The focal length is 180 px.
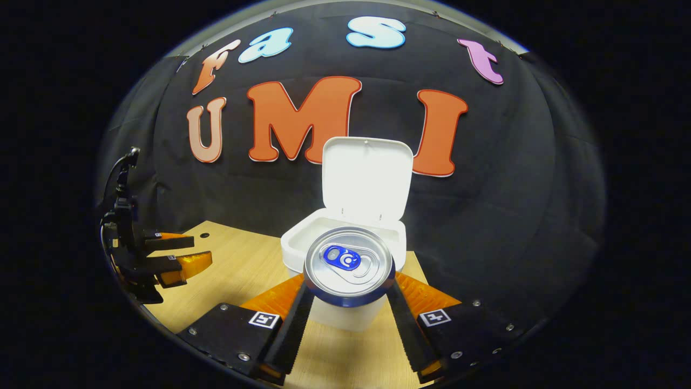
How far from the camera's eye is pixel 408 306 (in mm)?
84

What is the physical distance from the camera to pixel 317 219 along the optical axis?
369 millimetres

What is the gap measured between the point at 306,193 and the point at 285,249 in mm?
340

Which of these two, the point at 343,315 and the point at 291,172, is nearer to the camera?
the point at 343,315

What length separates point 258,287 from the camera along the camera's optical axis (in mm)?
409

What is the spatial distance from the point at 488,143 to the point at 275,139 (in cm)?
69.2

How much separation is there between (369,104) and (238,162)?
485mm

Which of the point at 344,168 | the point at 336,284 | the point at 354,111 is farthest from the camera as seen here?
the point at 354,111

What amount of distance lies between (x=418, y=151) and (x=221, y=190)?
30.36 inches

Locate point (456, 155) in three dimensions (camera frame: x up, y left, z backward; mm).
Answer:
(153, -345, -448)

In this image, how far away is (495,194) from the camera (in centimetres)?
46.6

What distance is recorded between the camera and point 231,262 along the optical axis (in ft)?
1.603

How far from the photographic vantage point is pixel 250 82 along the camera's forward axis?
378 millimetres

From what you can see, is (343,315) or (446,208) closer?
(343,315)

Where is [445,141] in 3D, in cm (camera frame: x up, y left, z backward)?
(19.6, -29.6, -43.2)

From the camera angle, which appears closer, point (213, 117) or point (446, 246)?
point (213, 117)

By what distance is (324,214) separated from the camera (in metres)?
0.387

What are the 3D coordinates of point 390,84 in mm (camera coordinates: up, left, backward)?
(361, -121, -372)

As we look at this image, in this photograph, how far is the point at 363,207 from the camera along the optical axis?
1.281 ft

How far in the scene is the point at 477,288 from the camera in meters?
0.442

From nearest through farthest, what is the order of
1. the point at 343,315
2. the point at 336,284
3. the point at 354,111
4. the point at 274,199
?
the point at 336,284 < the point at 343,315 < the point at 354,111 < the point at 274,199

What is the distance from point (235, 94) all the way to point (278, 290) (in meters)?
0.658

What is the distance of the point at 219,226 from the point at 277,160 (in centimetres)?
56.3
